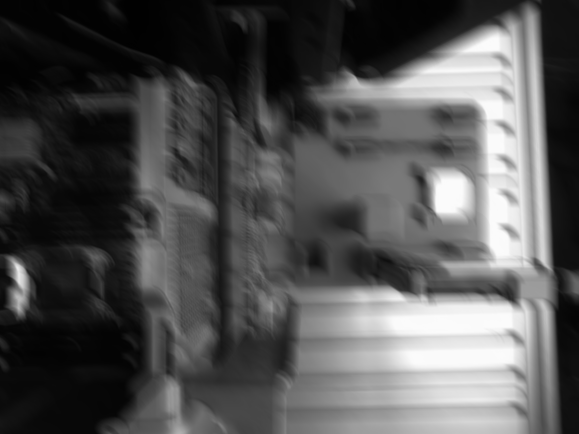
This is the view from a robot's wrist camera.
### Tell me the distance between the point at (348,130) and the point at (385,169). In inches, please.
Somewhere around 2.4 inches.

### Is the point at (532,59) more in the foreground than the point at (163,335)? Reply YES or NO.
NO.

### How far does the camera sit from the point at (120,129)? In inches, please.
I'd estimate 15.5 inches.

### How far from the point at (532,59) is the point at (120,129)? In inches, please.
My estimate is 19.0 inches.

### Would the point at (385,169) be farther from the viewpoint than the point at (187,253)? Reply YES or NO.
YES.

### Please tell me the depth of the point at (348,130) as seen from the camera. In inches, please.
The depth is 15.9 inches.

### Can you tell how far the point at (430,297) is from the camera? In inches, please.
Roughly 9.9 inches from the viewpoint.

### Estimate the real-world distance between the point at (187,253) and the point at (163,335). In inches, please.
~2.7 inches

